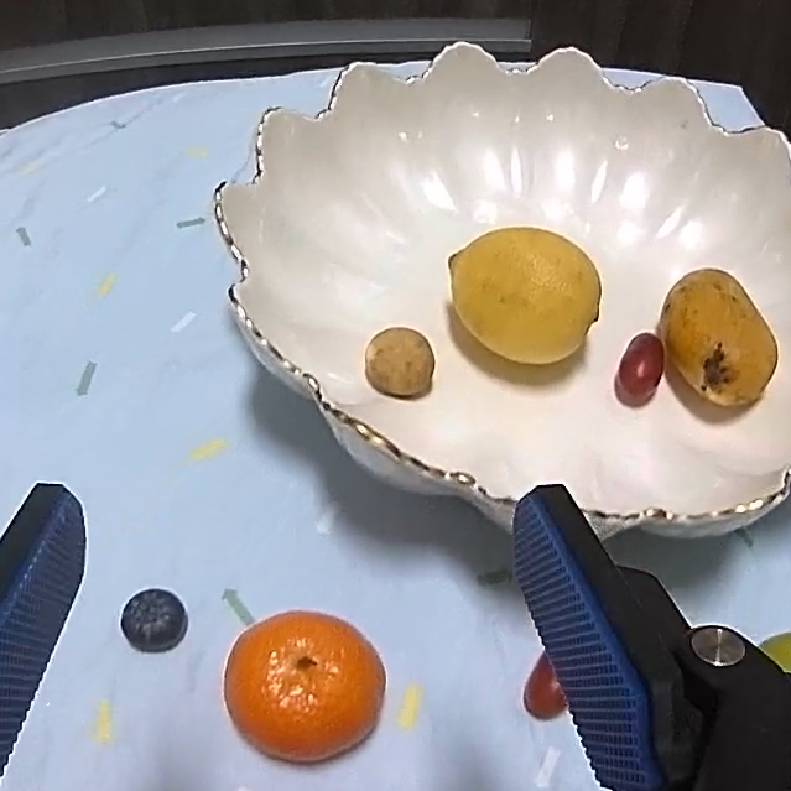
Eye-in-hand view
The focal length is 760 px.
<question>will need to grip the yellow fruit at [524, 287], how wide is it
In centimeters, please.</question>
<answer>About 5.8 cm</answer>
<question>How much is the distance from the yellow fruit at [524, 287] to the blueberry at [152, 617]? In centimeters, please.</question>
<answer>About 17.6 cm</answer>
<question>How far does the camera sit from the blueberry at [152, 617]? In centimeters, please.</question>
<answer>About 22.6 cm</answer>
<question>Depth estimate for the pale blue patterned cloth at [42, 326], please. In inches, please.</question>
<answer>About 13.1 in</answer>
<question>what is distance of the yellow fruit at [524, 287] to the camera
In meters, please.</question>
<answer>About 0.276 m</answer>
